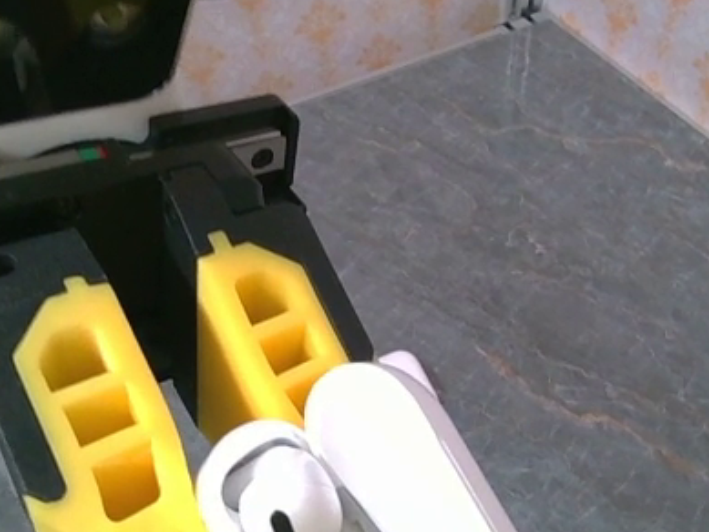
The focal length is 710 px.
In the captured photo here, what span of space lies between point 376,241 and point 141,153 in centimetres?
47.1

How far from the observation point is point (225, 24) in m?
0.770

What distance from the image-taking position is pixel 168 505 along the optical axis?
4.52 inches

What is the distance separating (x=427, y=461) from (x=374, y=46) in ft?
2.666

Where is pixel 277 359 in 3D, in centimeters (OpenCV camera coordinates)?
(-1.5, 1.9, 14.1)

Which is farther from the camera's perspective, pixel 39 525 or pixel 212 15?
pixel 212 15

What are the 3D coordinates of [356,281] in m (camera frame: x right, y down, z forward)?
(0.002, 0.013, 0.593)

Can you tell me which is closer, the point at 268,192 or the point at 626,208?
the point at 268,192

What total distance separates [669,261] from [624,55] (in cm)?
30.7

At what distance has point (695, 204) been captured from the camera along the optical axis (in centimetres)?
61.7

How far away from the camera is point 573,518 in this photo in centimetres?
43.9

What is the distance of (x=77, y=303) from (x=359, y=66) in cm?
79.1

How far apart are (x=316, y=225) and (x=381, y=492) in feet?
1.777

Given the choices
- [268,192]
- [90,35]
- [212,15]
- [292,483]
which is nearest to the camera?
[292,483]

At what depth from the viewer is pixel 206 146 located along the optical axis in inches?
6.43

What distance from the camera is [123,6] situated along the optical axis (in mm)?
124

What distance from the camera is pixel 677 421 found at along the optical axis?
479 millimetres

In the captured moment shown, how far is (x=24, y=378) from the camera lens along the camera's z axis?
0.117 m

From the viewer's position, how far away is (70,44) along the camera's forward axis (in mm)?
128

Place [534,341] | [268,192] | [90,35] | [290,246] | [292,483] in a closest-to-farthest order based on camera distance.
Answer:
[292,483]
[90,35]
[290,246]
[268,192]
[534,341]

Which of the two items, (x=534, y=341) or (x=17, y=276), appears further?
(x=534, y=341)

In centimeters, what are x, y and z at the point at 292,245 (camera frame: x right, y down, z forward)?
(-1.3, -0.4, 15.1)

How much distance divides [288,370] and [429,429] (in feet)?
0.123
